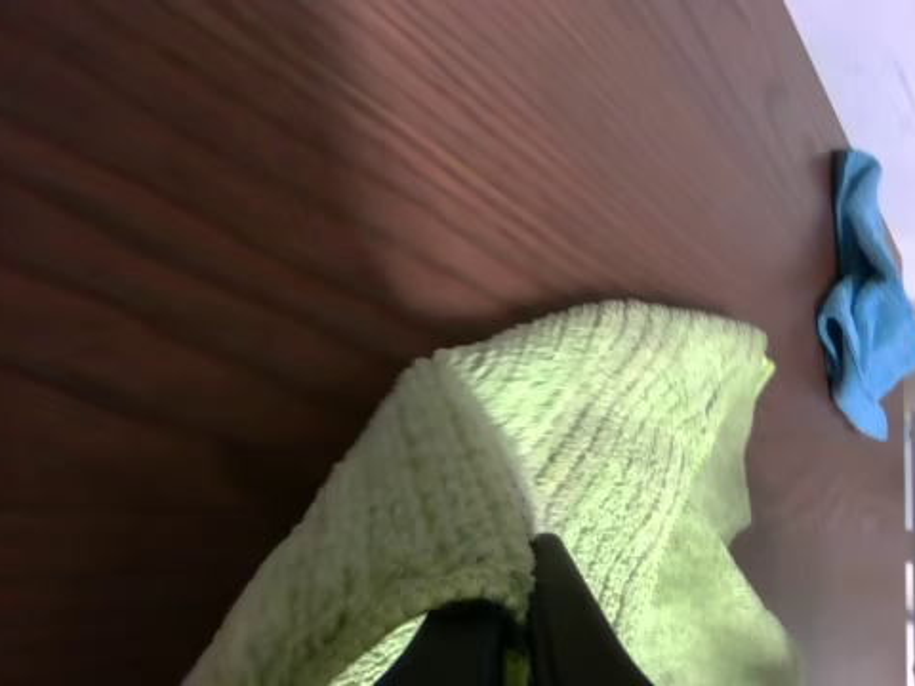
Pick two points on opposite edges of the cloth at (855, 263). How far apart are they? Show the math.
Actual size ≈ 20.2 cm
Edges: (834, 165), (883, 394)
Size in pixels = √((883 - 834)² + (394 - 165)²) = 234 px
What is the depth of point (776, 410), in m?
0.37
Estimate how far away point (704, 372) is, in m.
0.25
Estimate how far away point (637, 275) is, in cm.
24.4
